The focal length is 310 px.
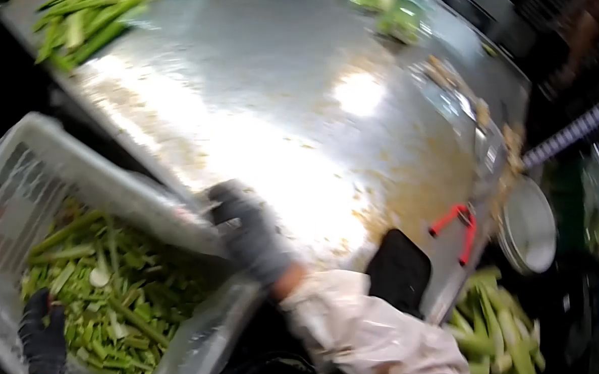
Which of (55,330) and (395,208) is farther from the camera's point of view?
(395,208)

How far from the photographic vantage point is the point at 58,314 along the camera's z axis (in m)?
0.29

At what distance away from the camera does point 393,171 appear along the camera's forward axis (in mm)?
629

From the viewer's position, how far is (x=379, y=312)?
0.32 meters

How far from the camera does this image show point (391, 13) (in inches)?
30.72

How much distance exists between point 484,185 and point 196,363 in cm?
69.5

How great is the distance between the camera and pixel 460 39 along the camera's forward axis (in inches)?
33.28

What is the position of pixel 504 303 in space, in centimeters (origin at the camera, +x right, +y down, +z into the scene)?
(56.5, 29.6, 66.3)

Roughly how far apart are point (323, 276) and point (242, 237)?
9.8 cm

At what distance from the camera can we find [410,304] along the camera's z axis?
1.587ft

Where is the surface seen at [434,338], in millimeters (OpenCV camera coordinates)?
(150, 159, 285)

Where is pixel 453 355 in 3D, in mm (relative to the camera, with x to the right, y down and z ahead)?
(176, 181, 276)

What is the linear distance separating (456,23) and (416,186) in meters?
0.68

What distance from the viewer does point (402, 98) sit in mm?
697

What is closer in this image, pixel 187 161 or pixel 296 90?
pixel 187 161

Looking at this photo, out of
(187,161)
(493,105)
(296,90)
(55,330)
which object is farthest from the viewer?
(493,105)

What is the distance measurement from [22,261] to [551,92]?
231.4 centimetres

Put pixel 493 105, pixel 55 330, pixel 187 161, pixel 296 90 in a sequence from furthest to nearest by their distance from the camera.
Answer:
pixel 493 105, pixel 296 90, pixel 187 161, pixel 55 330

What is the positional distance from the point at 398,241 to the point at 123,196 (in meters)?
0.49

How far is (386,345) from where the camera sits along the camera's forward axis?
0.971 feet

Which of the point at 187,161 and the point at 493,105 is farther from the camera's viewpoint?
the point at 493,105

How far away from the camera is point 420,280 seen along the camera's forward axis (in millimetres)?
514

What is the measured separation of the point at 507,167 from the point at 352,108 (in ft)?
1.40
